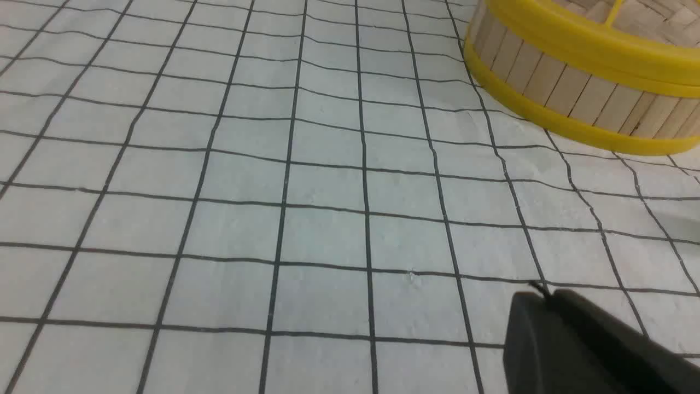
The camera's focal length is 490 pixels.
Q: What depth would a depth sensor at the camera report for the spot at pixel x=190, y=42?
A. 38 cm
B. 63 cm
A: A.
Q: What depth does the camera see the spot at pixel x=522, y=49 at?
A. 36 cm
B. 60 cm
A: A.
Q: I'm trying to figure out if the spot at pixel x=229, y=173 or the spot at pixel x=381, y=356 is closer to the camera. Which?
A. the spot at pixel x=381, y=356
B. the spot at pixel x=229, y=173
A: A.
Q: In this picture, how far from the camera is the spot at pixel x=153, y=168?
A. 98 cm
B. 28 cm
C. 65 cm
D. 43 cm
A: B.
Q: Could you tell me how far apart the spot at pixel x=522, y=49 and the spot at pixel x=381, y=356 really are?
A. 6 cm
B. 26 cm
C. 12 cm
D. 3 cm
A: B.
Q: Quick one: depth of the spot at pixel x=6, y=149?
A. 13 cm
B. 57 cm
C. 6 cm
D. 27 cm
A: D.
